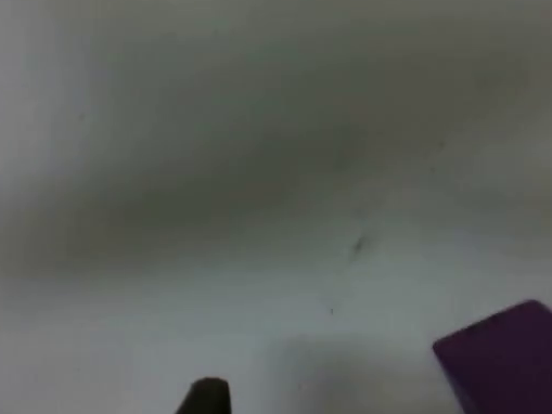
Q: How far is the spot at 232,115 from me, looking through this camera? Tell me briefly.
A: The estimated depth of the spot at 232,115 from the camera is 17.9 cm.
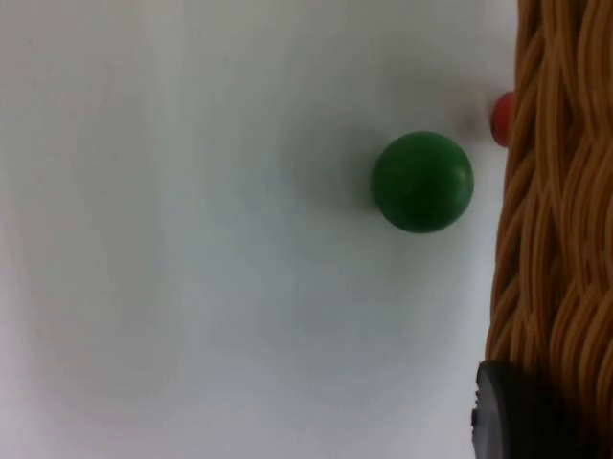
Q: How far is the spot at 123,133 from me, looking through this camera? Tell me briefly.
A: The estimated depth of the spot at 123,133 from the camera is 21.7 cm.
